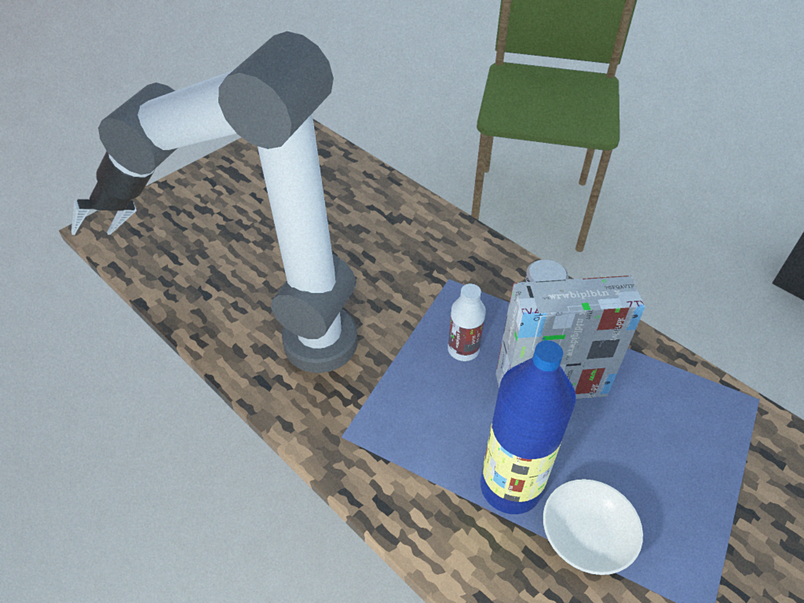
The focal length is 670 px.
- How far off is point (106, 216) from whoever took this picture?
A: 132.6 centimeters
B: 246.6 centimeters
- A
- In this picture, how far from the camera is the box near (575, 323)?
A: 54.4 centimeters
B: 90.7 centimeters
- B
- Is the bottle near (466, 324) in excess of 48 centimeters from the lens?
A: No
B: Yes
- B
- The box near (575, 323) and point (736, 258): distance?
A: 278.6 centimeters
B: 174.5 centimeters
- B
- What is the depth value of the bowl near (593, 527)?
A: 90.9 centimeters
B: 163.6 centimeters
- A
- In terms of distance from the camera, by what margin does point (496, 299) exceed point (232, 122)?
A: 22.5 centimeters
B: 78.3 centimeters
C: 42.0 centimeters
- C
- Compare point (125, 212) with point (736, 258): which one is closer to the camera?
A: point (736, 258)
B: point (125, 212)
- B
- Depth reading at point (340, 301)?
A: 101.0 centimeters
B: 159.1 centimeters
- A
